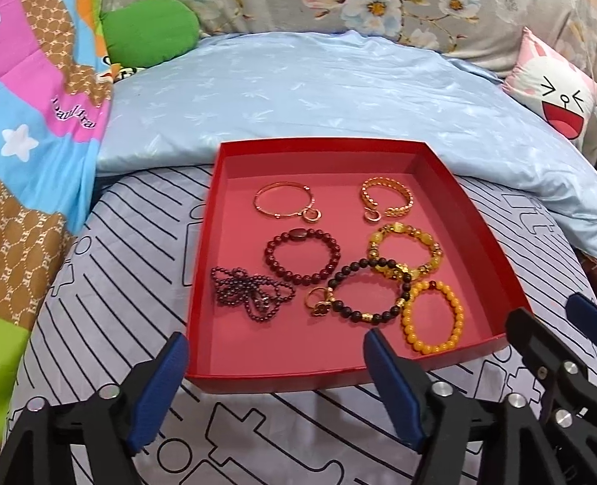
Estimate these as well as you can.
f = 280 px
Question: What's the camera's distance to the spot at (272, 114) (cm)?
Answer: 36.4

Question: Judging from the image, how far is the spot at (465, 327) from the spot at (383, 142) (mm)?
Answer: 213

